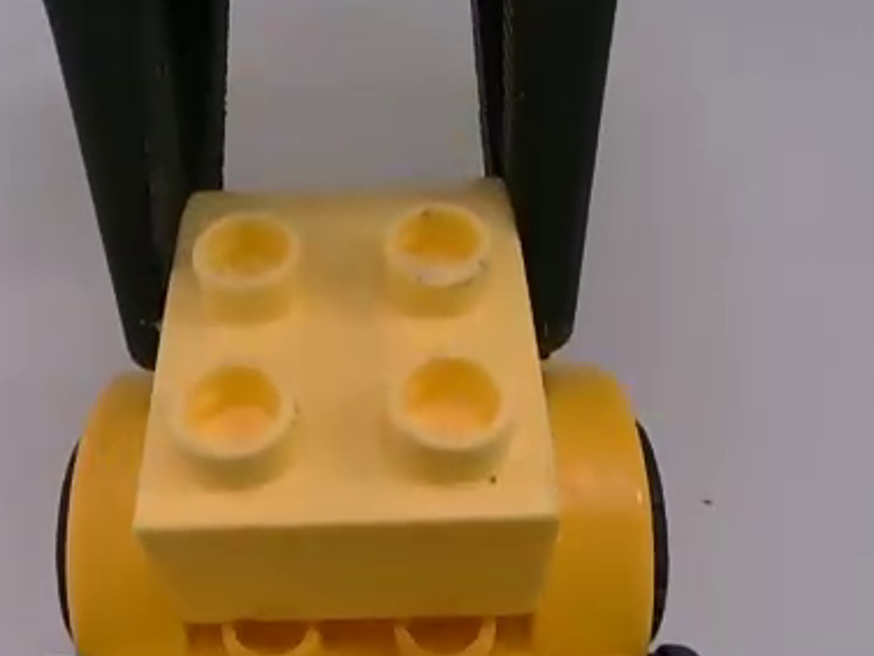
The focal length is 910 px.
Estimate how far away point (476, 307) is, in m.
0.080
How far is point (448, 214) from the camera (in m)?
0.082
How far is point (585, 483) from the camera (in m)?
0.087
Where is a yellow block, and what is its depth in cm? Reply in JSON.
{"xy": [351, 462], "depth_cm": 7.1}
